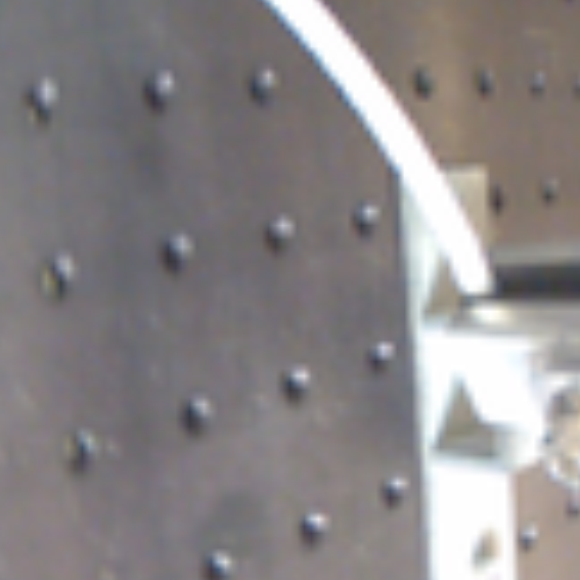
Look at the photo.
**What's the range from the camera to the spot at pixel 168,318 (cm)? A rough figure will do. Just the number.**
15

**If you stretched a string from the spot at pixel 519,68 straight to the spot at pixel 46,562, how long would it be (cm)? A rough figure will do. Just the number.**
17

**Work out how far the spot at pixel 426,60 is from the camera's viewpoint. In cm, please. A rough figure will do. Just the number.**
19

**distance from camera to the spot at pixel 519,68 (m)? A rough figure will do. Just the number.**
0.21

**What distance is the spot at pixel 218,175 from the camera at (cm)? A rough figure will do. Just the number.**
16

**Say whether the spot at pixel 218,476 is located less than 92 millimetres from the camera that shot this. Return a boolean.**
False

